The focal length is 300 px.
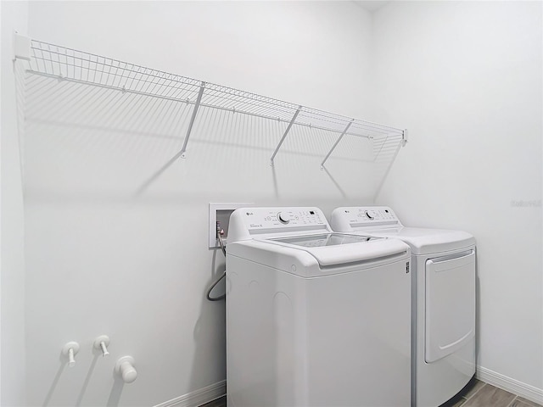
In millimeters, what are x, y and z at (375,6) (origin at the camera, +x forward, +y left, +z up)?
(2484, -868, 1647)

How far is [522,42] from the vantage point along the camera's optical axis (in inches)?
66.8

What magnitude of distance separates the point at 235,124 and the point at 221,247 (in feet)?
2.44

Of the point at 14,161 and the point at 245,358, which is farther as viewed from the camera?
the point at 245,358

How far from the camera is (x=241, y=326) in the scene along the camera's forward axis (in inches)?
56.7

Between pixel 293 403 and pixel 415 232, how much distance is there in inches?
47.8

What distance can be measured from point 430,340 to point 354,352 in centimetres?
55

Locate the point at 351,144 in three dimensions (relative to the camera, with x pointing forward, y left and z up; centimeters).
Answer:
(240, -65, 48)

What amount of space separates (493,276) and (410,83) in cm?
146

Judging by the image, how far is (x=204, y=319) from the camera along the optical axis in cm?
168

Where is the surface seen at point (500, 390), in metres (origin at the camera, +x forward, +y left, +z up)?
(1.72, -1.32, -1.08)

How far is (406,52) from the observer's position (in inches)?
90.3

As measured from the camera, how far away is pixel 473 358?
1772 mm

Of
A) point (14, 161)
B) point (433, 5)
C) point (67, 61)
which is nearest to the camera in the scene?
point (14, 161)

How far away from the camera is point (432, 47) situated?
83.9 inches

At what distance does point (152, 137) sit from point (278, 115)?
0.81m

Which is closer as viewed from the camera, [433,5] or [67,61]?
[67,61]

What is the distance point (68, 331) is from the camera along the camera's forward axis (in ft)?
4.28

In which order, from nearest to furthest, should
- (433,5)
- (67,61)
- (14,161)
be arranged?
(14,161) < (67,61) < (433,5)

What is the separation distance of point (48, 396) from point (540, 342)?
244 centimetres

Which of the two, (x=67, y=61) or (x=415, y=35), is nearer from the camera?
(x=67, y=61)

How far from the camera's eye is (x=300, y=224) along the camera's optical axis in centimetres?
178

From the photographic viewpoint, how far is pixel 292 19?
6.80 ft
